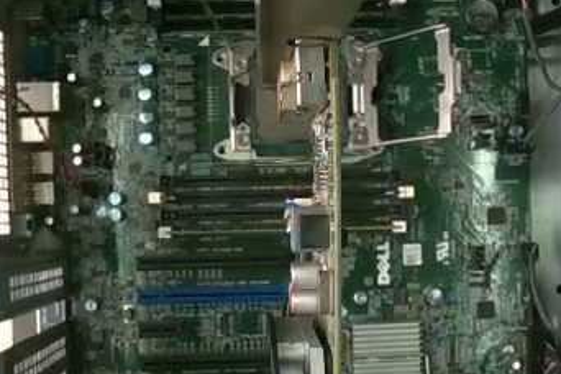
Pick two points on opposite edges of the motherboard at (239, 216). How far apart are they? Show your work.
Real size: about 29.3 cm
Opposite edges: (51, 225), (526, 203)
Apparent size = sqrt((526 - 51)^2 + (225 - 203)^2) = 476 px
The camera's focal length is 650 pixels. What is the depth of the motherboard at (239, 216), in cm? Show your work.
Distance = focal length * real size / apparent size = 650 * 29.3 / 476 = 40.0 cm
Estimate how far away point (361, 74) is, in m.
0.389
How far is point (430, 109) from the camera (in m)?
0.398
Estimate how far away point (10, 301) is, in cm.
30.2
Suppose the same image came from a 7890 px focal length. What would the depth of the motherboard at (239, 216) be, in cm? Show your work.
Distance = focal length * real size / apparent size = 7890 * 29.3 / 476 = 485.7 cm
